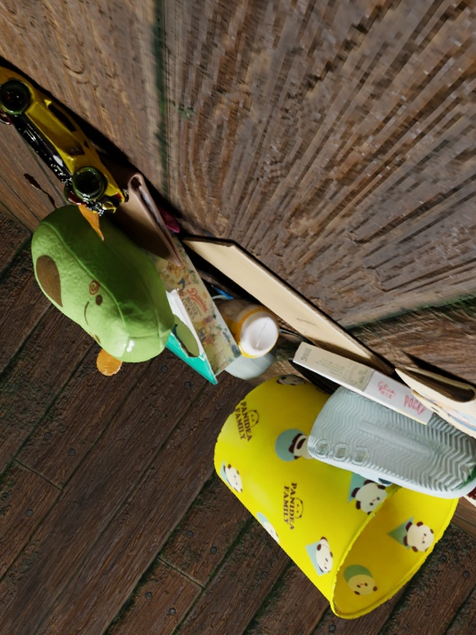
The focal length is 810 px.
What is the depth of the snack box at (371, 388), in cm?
83.8
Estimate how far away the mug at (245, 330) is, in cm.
107.2
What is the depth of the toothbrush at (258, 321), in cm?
98.2
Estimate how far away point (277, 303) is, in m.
0.80
